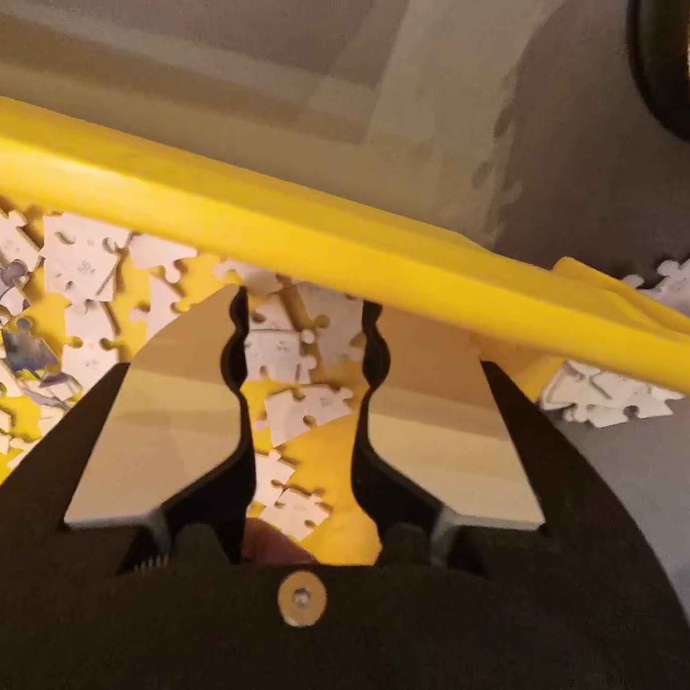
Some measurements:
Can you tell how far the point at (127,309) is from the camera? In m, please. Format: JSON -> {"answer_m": 0.143}
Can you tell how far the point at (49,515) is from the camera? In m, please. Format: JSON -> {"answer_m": 0.059}
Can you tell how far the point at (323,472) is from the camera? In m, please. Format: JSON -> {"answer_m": 0.192}
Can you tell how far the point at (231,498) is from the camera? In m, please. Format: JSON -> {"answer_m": 0.072}
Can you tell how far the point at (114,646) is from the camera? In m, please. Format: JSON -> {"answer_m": 0.045}
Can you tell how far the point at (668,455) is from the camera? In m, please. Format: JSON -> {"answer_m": 0.195}
